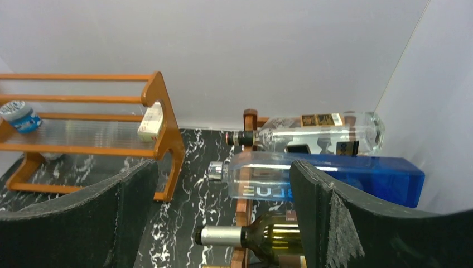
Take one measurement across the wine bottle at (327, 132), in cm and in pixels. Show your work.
Real span ≈ 23.7 cm
Edges: (246, 130), (383, 134)
Apparent span = √((383 - 246)² + (134 - 130)²) = 137 px
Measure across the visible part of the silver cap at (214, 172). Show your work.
Real span ≈ 3.1 cm
Edges: (214, 180), (216, 161)
Apparent span = √((216 - 214)² + (180 - 161)²) = 19 px
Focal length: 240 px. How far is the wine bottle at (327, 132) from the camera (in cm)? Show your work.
Depth = focal length × real span / apparent span = 240 × 23.7 / 137 = 41.5 cm
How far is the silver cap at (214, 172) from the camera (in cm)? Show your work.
Depth = focal length × real span / apparent span = 240 × 3.1 / 19 = 39.2 cm
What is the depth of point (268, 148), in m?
0.446
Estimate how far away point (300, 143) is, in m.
0.428
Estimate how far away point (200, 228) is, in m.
0.353
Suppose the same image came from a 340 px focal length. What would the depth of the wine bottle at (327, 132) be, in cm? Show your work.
Depth = focal length × real span / apparent span = 340 × 23.7 / 137 = 58.8 cm
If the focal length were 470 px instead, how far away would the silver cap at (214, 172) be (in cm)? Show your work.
Depth = focal length × real span / apparent span = 470 × 3.1 / 19 = 76.7 cm
